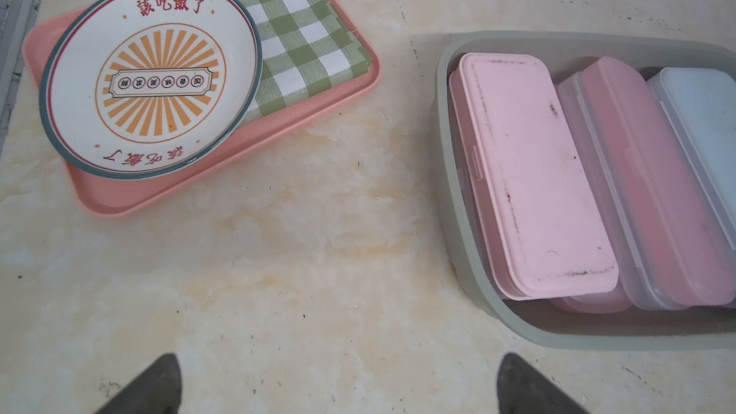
The real-world length of the pale pink pencil case comes to approximately 19.6 cm.
From where the picture was taken, the storage box is about 24.0 cm away.
